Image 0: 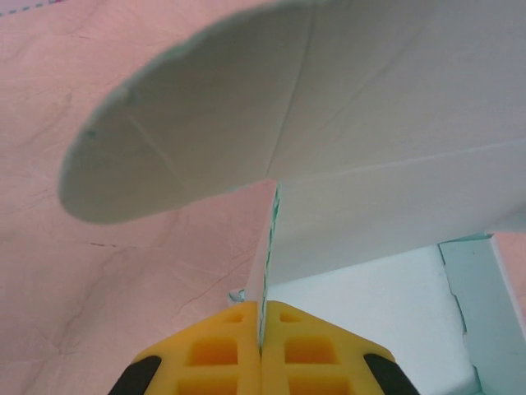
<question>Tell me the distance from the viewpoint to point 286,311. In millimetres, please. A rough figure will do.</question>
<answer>83</answer>
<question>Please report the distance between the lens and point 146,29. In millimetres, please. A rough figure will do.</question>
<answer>311</answer>
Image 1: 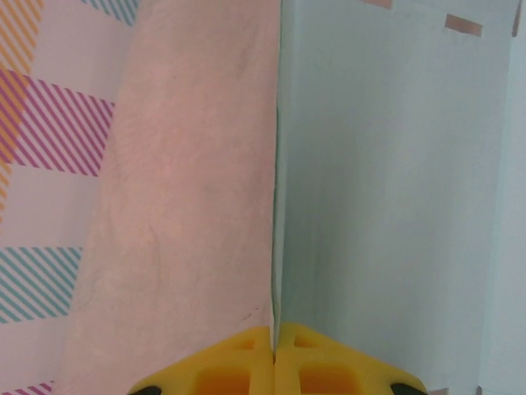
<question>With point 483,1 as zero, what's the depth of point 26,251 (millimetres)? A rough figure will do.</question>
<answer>250</answer>
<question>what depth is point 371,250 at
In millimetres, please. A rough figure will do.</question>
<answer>138</answer>
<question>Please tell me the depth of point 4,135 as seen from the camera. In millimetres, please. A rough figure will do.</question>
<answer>359</answer>
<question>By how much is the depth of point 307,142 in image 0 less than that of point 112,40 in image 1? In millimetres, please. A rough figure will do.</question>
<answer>316</answer>
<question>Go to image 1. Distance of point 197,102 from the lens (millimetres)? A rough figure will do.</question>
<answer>317</answer>
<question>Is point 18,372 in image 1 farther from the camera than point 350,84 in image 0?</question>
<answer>yep</answer>
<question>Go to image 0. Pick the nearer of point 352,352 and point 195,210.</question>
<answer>point 352,352</answer>
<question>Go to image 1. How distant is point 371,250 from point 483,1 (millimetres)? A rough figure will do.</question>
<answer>110</answer>
